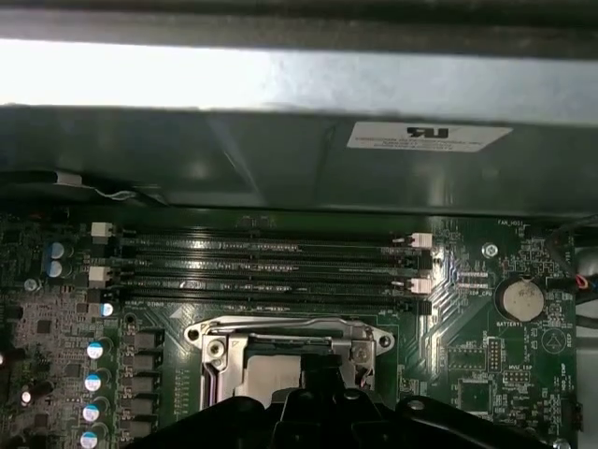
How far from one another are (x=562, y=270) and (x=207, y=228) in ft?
0.59

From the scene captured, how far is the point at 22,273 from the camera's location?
0.18 meters

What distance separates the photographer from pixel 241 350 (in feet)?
0.57

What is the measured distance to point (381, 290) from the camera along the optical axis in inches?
7.13

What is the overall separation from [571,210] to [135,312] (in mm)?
212

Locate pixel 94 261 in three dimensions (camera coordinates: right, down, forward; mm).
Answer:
(-92, 15, 168)

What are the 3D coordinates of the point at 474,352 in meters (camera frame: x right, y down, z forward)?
(0.088, 0.061, 0.182)

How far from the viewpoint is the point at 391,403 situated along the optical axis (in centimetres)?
18.0

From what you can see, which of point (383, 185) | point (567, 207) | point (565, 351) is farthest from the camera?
point (565, 351)

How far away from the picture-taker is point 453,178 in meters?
0.11

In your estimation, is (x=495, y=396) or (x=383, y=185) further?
(x=495, y=396)

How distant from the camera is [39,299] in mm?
183

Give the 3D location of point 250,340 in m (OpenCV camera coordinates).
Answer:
(-0.022, 0.053, 0.178)

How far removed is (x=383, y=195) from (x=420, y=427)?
8.4 cm

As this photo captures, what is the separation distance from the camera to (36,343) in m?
0.18

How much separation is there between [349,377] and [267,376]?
0.126 feet

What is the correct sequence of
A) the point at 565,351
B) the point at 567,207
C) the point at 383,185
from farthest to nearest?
the point at 565,351 > the point at 567,207 > the point at 383,185

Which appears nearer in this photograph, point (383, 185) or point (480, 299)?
point (383, 185)

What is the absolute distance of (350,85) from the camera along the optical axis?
0.124 ft

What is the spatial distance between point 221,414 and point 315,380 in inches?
1.45

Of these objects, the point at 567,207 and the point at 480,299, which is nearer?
the point at 567,207

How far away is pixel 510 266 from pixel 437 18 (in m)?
0.18

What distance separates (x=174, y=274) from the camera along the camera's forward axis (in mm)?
182
